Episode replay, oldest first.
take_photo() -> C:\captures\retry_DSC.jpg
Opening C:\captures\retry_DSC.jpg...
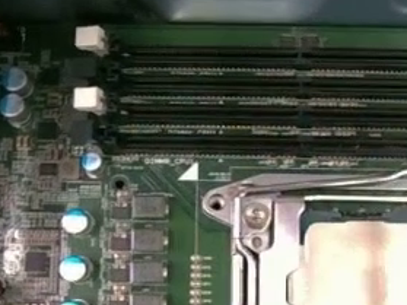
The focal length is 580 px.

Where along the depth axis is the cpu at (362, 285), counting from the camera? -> 17 centimeters.
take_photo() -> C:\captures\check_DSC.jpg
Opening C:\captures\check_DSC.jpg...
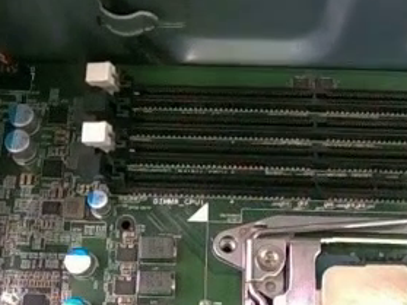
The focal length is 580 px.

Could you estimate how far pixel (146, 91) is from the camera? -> 19 centimeters.
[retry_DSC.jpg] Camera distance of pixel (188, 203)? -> 19 centimeters.
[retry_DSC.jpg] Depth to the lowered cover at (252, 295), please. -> 18 centimeters.
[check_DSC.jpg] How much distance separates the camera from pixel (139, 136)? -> 19 centimeters.
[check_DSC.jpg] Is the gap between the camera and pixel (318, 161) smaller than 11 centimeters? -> No.
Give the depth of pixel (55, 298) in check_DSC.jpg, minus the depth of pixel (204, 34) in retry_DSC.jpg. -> -3 centimeters.
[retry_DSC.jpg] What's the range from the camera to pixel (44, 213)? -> 19 centimeters.
